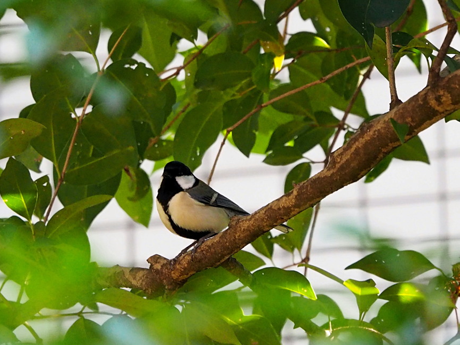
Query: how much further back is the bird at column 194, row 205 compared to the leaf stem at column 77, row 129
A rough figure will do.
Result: 205 mm.
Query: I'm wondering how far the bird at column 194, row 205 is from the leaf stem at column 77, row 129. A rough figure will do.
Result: 228 mm.
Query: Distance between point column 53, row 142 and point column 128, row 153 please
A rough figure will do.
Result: 53 mm.
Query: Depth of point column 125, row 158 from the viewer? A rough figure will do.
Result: 646 mm.
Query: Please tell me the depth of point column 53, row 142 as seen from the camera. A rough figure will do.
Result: 644 mm.
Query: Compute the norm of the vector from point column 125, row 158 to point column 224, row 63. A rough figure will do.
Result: 105 mm.
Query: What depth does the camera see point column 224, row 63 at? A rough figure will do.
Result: 678 mm.
